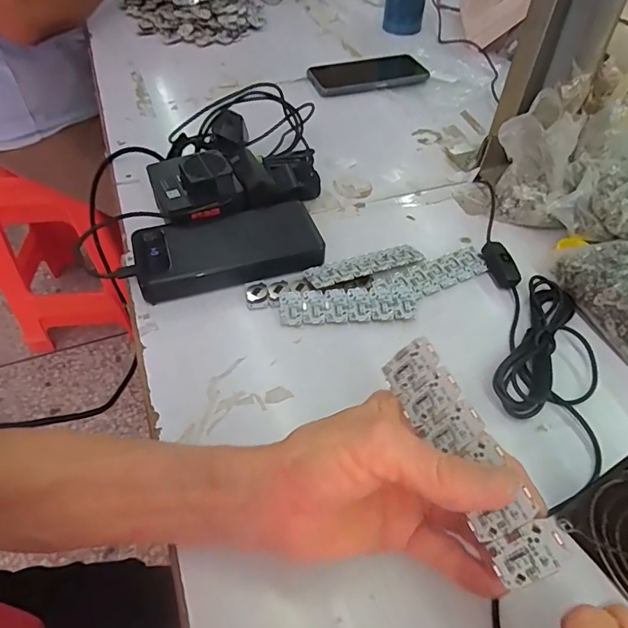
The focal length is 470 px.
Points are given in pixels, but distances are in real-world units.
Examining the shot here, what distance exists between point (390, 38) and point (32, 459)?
0.837m

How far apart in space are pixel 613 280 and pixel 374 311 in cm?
18.0

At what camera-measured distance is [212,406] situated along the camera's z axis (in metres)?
0.322

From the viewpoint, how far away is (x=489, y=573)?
20.0 cm

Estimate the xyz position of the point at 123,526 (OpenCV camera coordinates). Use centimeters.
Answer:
(-9.4, 10.4, 22.9)

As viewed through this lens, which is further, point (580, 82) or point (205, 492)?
point (580, 82)

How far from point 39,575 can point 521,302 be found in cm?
51.3

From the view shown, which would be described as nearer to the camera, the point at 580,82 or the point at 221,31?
the point at 580,82

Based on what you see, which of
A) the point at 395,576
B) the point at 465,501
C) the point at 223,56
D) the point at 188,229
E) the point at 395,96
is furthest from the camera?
the point at 223,56

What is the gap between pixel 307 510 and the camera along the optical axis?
0.201 meters

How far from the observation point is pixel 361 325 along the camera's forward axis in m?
0.364

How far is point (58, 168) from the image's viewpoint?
0.957 meters

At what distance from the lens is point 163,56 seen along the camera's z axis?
73.6cm

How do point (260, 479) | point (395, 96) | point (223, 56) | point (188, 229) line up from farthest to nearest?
point (223, 56), point (395, 96), point (188, 229), point (260, 479)

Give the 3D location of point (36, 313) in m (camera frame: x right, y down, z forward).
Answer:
(-0.710, -0.001, 1.199)

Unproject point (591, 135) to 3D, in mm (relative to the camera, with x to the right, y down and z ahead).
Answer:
(261, -168, 447)

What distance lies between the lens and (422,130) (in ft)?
1.941

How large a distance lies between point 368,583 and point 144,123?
1.890 feet

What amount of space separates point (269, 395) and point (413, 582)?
145 mm

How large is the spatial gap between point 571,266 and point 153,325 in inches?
13.27

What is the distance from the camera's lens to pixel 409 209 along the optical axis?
475mm

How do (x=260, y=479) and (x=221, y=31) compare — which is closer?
(x=260, y=479)

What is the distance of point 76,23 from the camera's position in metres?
0.747
